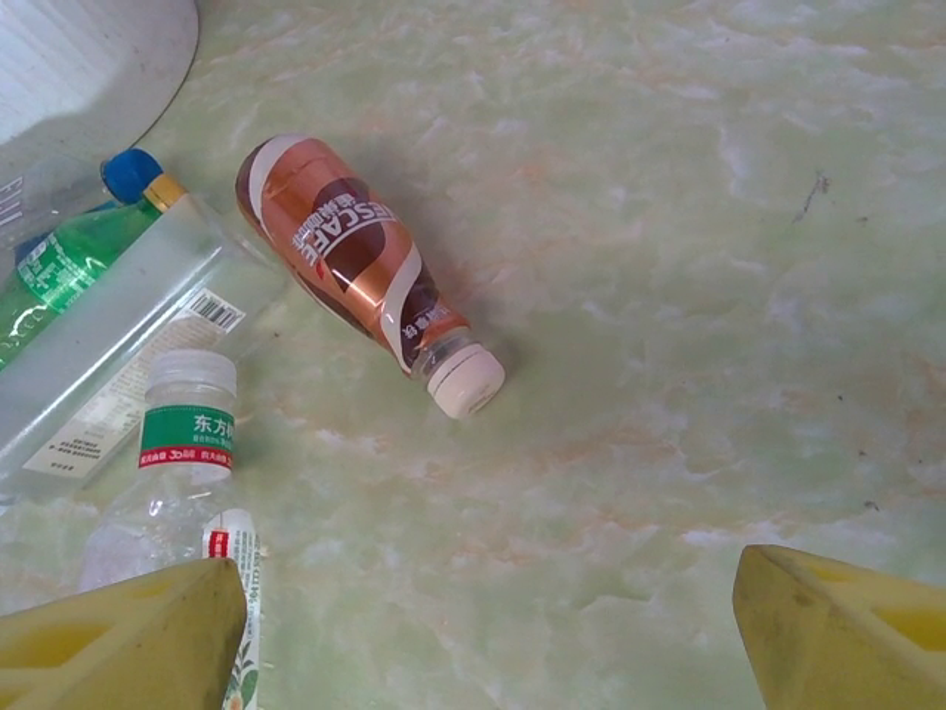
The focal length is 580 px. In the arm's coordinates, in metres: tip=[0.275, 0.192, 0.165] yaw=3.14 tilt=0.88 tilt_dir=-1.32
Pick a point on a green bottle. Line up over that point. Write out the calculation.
Green bottle: pixel (67, 262)
Going straight down, the gripper lands at: (604, 591)
Offset right in the image ≈ -0.258 m
Offset up in the image ≈ 0.169 m
Image right, in the arm's axes = (cos(yaw), sin(yaw)) = (cos(3.14), sin(3.14)) = (-1.000, 0.002)
Image up, in the arm's axes = (-sin(yaw), cos(yaw)) = (-0.002, -1.000)
Move = offset right × image right + offset up × image up = -0.258 × (-1.000, 0.002) + 0.169 × (-0.002, -1.000) = (0.258, -0.170) m
New position = tip + move = (0.275, 0.192) + (0.258, -0.170) = (0.533, 0.022) m
Distance to move = √(0.258² + (-0.170)²) = 0.309 m
Lined up already (within 0.02 m)? 0.309 ≥ 0.02, so no
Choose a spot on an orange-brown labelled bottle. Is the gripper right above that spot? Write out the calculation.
Orange-brown labelled bottle: pixel (340, 240)
Going straight down, the gripper lands at: (604, 591)
Offset right in the image ≈ -0.092 m
Offset up in the image ≈ 0.146 m
Image right, in the arm's axes = (cos(yaw), sin(yaw)) = (cos(3.14), sin(3.14)) = (-1.000, 0.002)
Image up, in the arm's axes = (-sin(yaw), cos(yaw)) = (-0.002, -1.000)
Move = offset right × image right + offset up × image up = -0.092 × (-1.000, 0.002) + 0.146 × (-0.002, -1.000) = (0.092, -0.146) m
New position = tip + move = (0.275, 0.192) + (0.092, -0.146) = (0.367, 0.046) m
Distance to move = √(0.092² + (-0.146)²) = 0.173 m
Lined up (within 0.02 m)? 0.173 ≥ 0.02, so no
